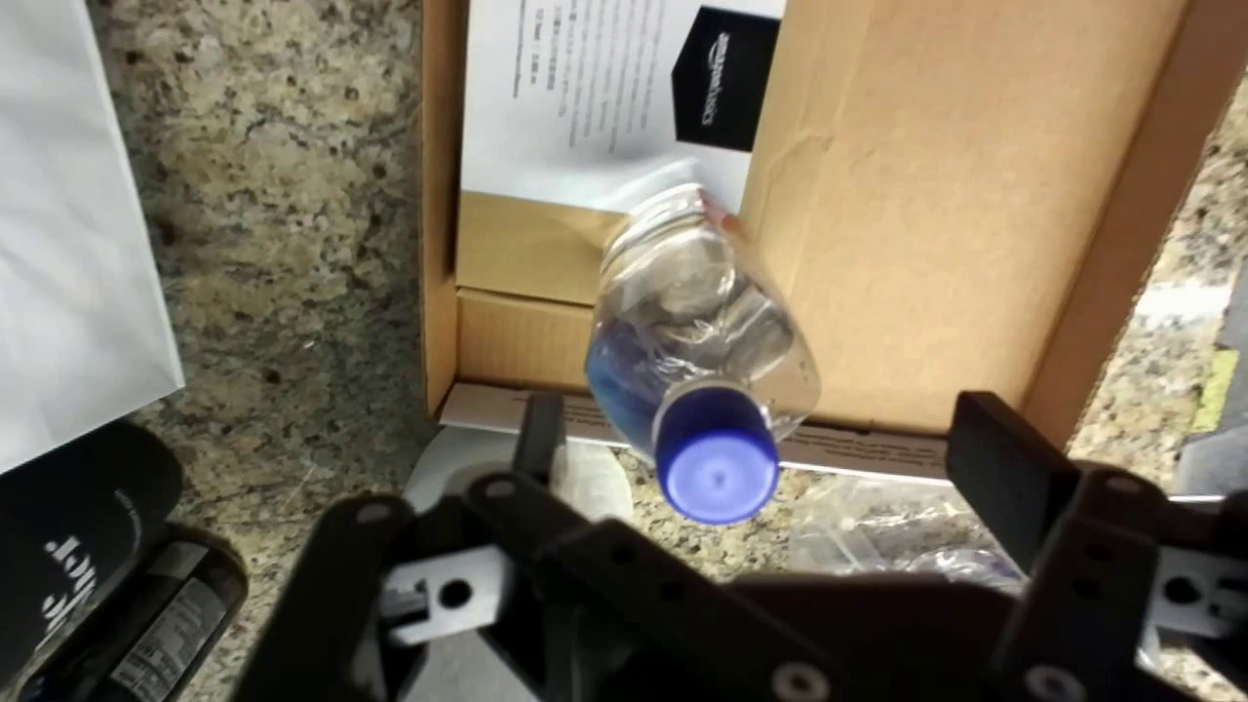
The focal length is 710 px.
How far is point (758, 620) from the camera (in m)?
0.08
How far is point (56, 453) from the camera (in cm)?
35.4
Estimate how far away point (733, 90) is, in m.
0.30
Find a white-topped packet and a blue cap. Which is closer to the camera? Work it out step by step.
White-topped packet: at (594, 106), depth ≈ 30.8 cm
Blue cap: at (718, 478), depth ≈ 17.1 cm
Compare the depths: 17.1 < 30.8
Closer to the camera: blue cap
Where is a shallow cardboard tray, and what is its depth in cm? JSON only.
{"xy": [1125, 242], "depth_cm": 33.4}
